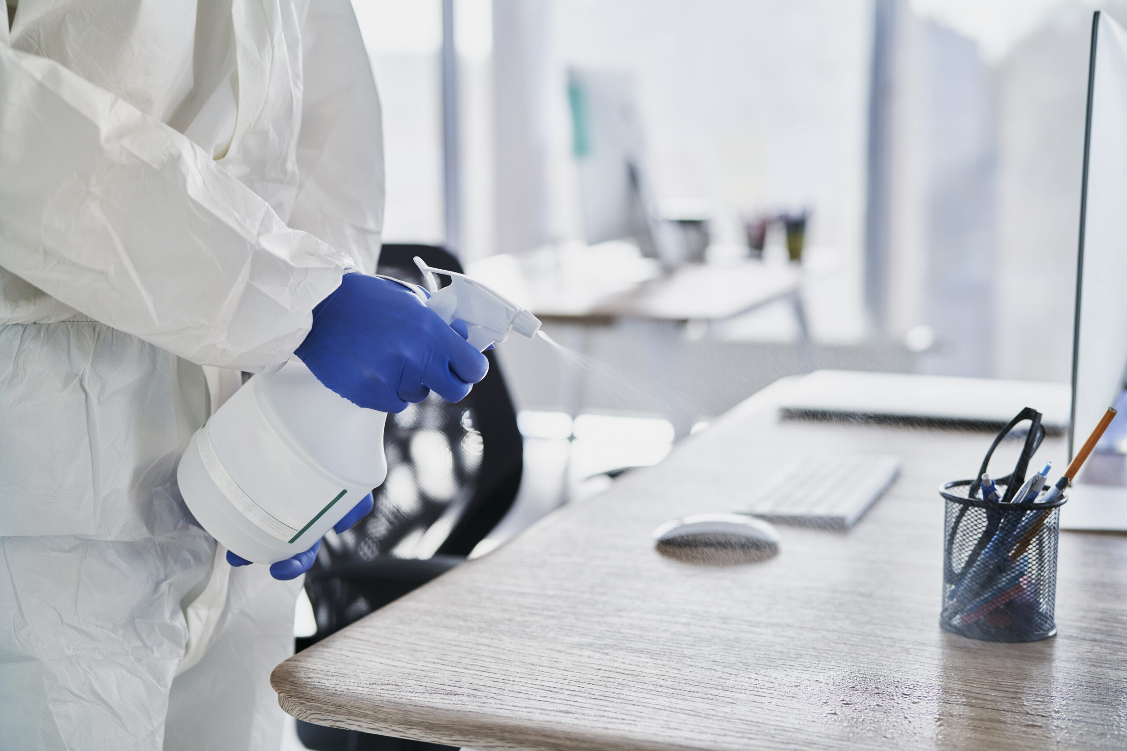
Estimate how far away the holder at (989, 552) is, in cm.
115.0
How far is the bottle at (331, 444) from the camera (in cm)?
102.8
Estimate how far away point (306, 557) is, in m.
1.042
